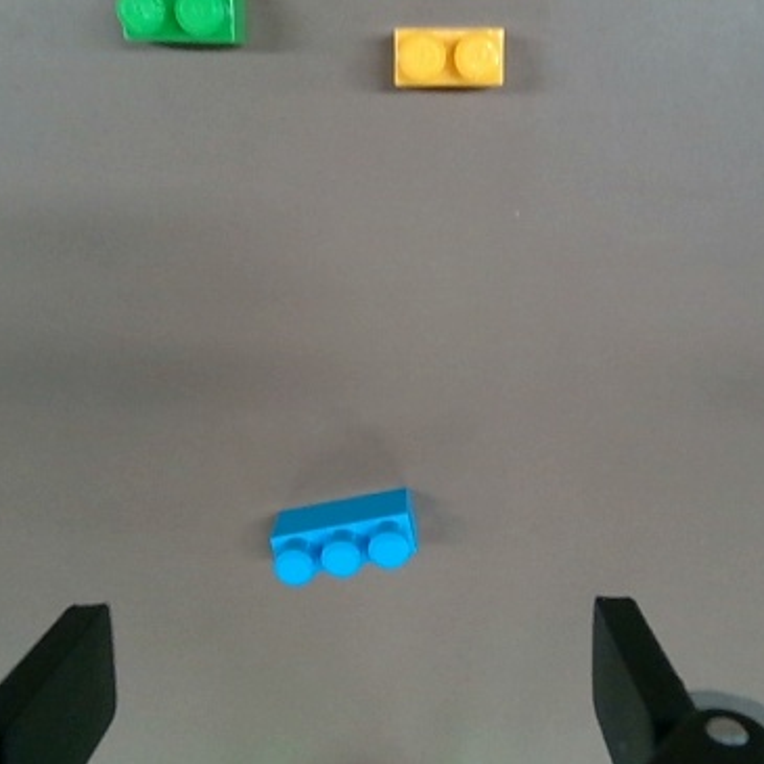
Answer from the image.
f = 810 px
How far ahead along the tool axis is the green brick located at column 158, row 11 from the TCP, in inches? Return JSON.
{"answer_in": 12}
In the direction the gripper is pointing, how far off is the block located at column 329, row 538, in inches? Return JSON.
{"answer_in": 14}
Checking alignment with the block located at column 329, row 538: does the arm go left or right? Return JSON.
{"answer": "left"}
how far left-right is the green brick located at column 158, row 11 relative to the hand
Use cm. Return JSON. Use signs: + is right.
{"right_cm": -13}
